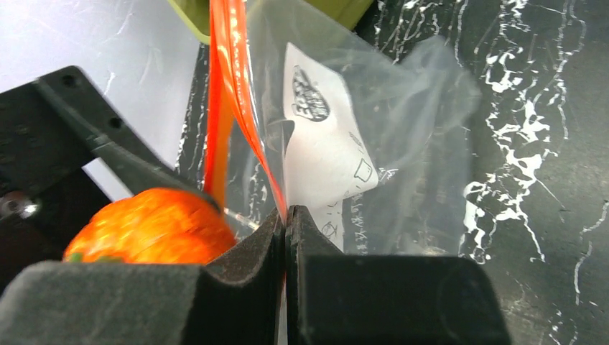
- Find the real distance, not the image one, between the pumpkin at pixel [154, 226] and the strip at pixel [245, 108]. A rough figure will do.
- 0.06 m
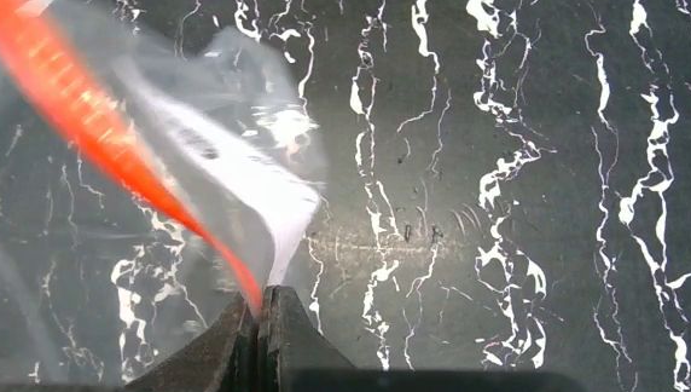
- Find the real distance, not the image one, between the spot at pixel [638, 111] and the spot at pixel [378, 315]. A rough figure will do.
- 0.26 m
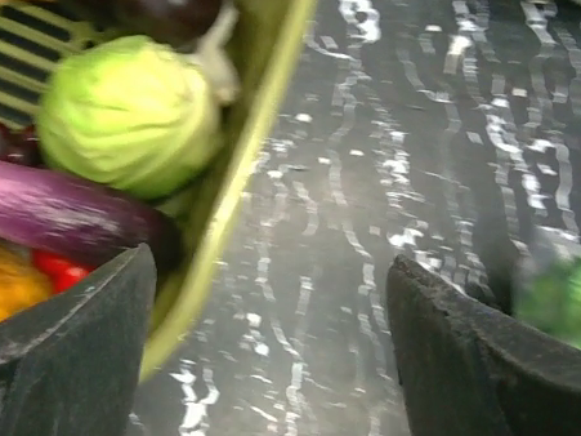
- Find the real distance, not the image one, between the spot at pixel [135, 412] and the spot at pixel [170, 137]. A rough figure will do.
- 0.20 m
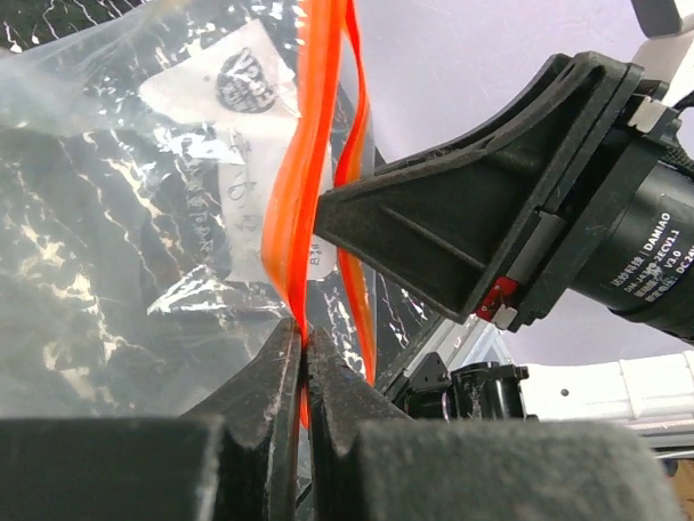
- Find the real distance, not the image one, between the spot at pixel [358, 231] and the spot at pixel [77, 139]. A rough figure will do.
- 0.31 m
